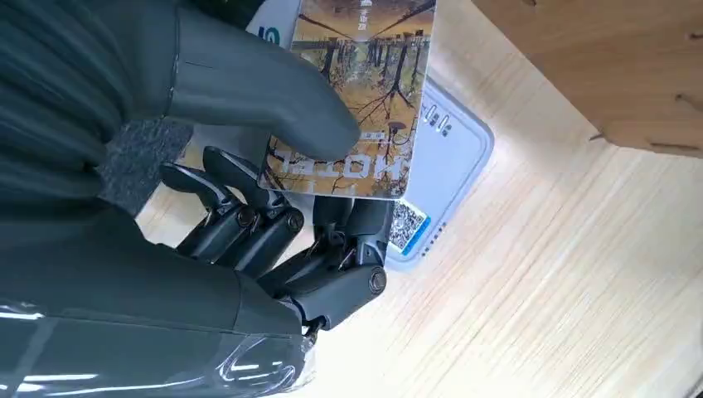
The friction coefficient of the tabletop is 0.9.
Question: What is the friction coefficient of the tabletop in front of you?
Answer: The tabletop's friction coefficient is 0.9.

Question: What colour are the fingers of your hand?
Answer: Your fingers are black.

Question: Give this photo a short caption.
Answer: Robot hand gripping a hotel card

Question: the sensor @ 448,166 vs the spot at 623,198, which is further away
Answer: the spot at 623,198

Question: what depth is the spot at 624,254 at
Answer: around 260 mm

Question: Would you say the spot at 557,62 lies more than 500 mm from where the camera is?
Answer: no

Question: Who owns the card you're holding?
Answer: Can't tell from the photo.

